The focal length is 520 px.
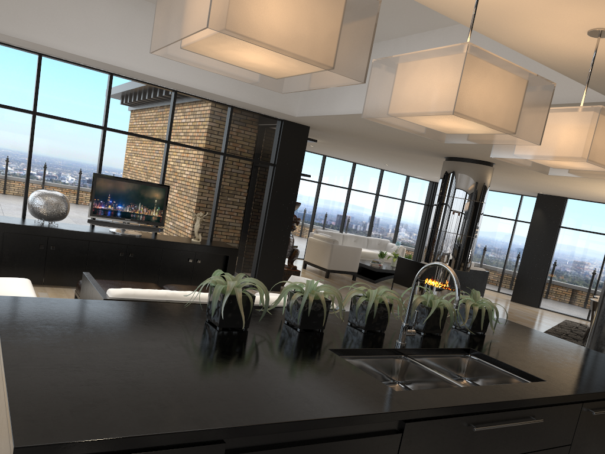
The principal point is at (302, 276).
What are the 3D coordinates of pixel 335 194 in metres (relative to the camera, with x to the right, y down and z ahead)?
(0.87, -2.18, 13.83)

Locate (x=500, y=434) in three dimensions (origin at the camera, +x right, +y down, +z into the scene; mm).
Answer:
(731, 579, 1923)

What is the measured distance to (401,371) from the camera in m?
2.37

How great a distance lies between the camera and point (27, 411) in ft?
3.89

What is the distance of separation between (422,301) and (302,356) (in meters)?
1.08

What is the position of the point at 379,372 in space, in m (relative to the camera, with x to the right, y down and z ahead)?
(0.34, 0.42, 2.32)

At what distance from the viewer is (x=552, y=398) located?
80.8 inches

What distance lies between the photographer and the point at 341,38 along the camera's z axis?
1585mm

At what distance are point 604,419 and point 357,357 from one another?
1.15m

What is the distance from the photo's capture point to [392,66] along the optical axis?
2.19 meters

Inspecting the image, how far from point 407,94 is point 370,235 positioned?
41.7 ft

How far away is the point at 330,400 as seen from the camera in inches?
62.5

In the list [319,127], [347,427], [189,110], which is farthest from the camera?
[319,127]

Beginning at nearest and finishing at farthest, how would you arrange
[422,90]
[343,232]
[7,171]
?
[422,90] → [7,171] → [343,232]

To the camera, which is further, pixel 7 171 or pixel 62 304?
pixel 7 171

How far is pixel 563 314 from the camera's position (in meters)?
12.5

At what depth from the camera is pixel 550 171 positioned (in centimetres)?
311

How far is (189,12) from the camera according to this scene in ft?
4.89

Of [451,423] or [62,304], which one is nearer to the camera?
[451,423]

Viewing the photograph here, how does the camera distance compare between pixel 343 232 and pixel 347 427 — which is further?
pixel 343 232

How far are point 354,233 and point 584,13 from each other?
12.0 m

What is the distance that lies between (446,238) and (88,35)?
6062 mm

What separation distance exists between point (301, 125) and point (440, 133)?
19.6 ft
